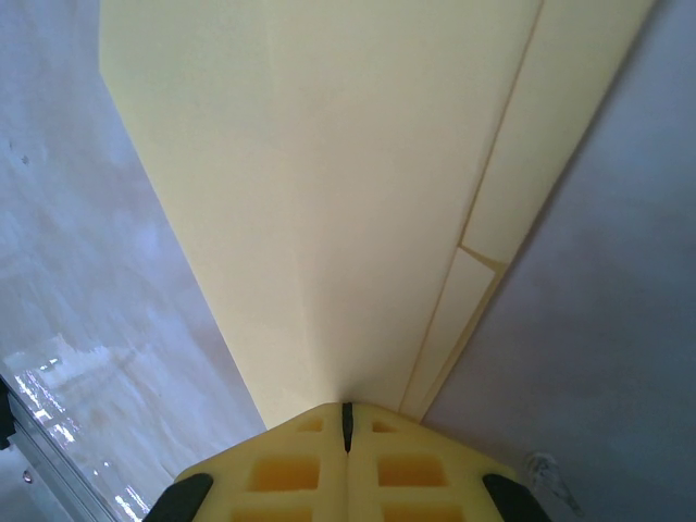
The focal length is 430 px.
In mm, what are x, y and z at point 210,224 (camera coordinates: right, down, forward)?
(-32, -10, 100)

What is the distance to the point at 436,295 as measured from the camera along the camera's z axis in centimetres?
7.2

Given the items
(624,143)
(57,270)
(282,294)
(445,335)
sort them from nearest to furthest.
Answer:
1. (624,143)
2. (445,335)
3. (282,294)
4. (57,270)

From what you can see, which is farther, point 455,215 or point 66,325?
point 66,325

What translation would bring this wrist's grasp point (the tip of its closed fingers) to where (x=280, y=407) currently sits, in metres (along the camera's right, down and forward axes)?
(-0.018, 0.001, 0.015)

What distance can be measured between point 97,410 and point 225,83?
6.59 inches

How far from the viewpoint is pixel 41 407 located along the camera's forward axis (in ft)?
0.778

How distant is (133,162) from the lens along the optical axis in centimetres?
11.0

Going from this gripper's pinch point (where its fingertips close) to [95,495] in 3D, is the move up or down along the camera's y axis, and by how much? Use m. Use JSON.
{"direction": "down", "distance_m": 0.091}

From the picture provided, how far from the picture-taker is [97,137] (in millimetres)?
116

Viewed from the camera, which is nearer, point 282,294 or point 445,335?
point 445,335

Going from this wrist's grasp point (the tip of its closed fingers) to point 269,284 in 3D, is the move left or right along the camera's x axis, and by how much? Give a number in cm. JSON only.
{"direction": "left", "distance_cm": 1.8}

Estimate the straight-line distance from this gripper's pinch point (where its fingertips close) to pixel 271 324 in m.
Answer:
0.029

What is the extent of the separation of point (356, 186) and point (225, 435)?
3.68 inches

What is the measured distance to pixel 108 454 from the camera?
19.8 cm

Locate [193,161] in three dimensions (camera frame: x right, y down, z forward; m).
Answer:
(-0.035, -0.024, 0.097)

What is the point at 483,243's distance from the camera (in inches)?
2.55

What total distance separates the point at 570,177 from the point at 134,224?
0.361 ft

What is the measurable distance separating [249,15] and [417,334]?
6.4cm

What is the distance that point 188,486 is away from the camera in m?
0.061

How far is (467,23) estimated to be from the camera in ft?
0.185

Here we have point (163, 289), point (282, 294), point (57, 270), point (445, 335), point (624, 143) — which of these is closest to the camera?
point (624, 143)

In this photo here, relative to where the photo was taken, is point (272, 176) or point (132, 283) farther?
point (132, 283)

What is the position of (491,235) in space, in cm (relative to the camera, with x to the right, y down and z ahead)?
(2.1, -0.5, 6.4)

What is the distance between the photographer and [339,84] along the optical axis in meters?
0.070

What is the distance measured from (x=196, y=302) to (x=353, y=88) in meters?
0.073

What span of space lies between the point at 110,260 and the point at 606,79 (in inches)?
5.39
